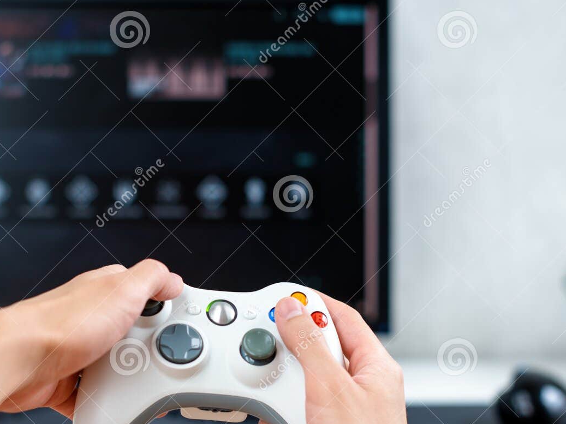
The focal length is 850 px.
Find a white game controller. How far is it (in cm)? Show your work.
Pixel: (203, 368)
Edges: (77, 402), (337, 337)
Size in the image = √((337 - 77)² + (402 - 337)²) = 268 px
Physical size ≈ 15.9 cm
Depth = focal length × physical size / size in the image = 850 × 15.9 / 268 = 50.4 cm
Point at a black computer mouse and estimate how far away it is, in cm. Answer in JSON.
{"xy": [535, 405], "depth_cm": 76.1}
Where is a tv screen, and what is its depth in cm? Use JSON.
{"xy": [124, 143], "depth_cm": 91.7}
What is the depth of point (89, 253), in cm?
91.8
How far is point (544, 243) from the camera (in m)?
1.064
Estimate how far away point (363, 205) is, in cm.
92.2
